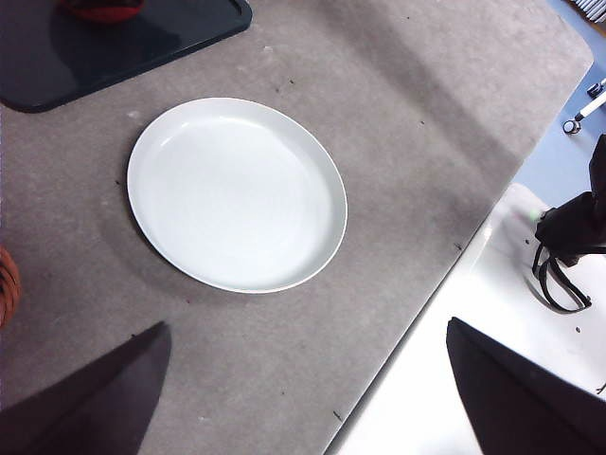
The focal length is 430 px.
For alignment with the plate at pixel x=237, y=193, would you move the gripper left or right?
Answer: Left
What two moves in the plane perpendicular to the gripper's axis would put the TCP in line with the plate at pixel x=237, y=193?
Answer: Left: 65 mm and down: 32 mm
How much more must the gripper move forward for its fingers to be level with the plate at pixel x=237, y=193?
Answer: 256 mm
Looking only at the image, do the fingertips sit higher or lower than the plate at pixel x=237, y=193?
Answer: Lower
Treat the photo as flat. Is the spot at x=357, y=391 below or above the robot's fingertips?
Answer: Below
